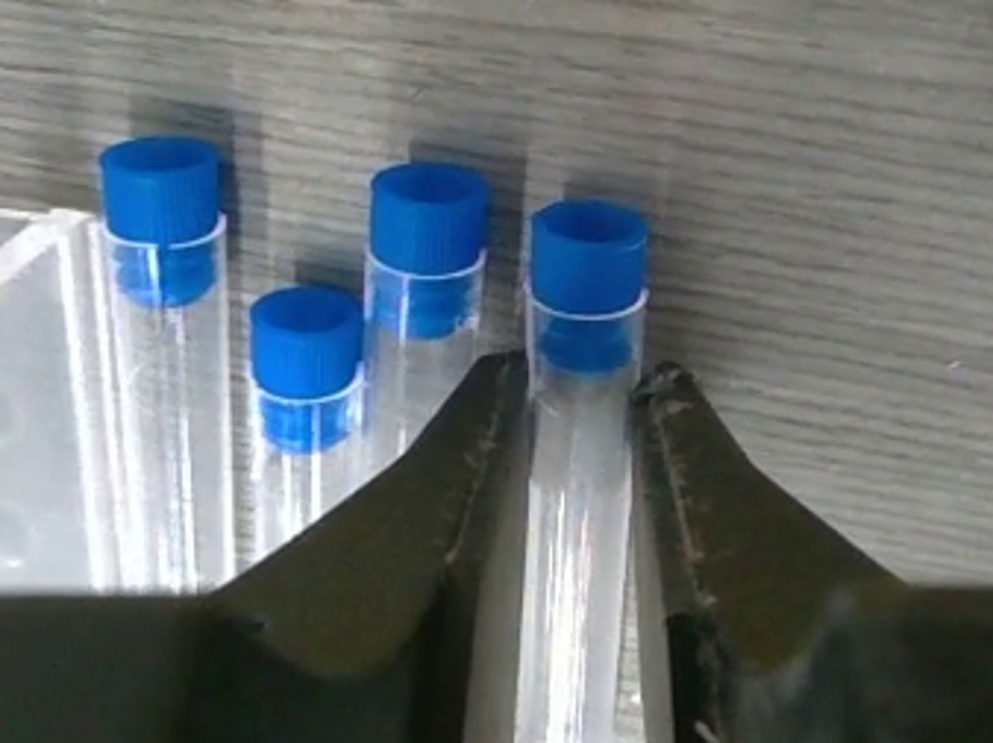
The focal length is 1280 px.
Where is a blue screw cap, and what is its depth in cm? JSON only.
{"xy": [154, 168], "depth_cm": 13.8}
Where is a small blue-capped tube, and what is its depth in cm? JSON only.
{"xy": [586, 233], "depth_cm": 13.4}
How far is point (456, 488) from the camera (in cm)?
10.1
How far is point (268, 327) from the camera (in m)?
0.14
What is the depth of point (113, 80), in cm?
14.4
